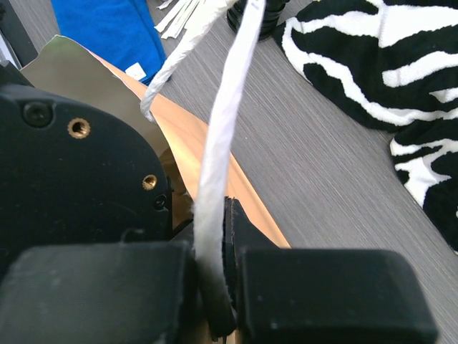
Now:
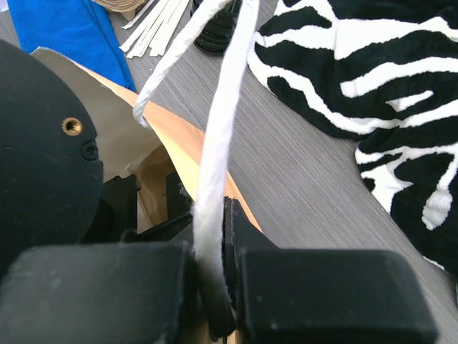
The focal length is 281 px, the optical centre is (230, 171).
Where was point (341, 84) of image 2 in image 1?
[383, 73]
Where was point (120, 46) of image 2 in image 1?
[155, 27]
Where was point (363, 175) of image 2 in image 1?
[397, 167]
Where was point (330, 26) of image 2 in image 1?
[376, 12]
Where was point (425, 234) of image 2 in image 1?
[457, 229]
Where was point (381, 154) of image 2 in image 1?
[419, 146]
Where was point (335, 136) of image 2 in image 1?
[370, 127]
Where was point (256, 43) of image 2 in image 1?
[293, 29]
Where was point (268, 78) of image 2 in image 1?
[305, 65]
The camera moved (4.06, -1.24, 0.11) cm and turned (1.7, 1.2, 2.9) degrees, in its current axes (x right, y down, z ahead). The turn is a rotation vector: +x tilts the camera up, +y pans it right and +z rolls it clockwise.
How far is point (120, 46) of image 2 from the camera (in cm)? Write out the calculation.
Match in image 1: (155, 27)
Lens distortion: small
With the camera's turn undone = (155, 27) rotated by (-1.7, -1.2, -2.9) degrees = (143, 41)
Parallax in x = 143 - 120 = 23 px
Pixels from centre = 143 - 230 = -87 px
Depth = (focal length * move right - pixels from centre * move ahead) / parallax = (281 * 4.06 - (-87) * 0.11) / 23 = (1140.86 - (-9.57)) / 23 = 1150.43 / 23 = 50.0 cm
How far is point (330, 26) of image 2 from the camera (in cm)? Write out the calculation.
Match in image 1: (376, 12)
Lens distortion: small
With the camera's turn undone = (376, 12) rotated by (-1.7, -1.2, -2.9) degrees = (359, 18)
Parallax in x = 359 - 330 = 29 px
Pixels from centre = 359 - 230 = 129 px
Depth = (focal length * move right - pixels from centre * move ahead) / parallax = (281 * 4.06 - 129 * 0.11) / 29 = (1140.86 - 14.19) / 29 = 1126.67 / 29 = 38.9 cm
